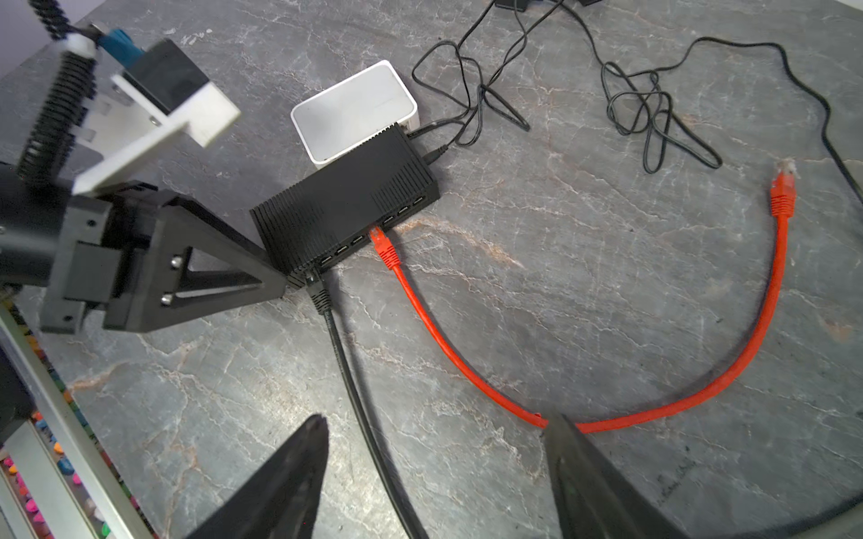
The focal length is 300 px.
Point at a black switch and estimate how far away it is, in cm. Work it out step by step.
Pixel: (345, 210)
Opposite edges: (267, 251), (423, 159)
Size in the image = √((423 − 267)² + (251 − 159)²) = 181 px
True size ≈ 14.0 cm
Depth = focal length × true size / size in the image = 300 × 14.0 / 181 = 23.2 cm
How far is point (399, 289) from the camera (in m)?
0.24
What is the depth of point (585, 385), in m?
0.21
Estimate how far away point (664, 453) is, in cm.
19.8
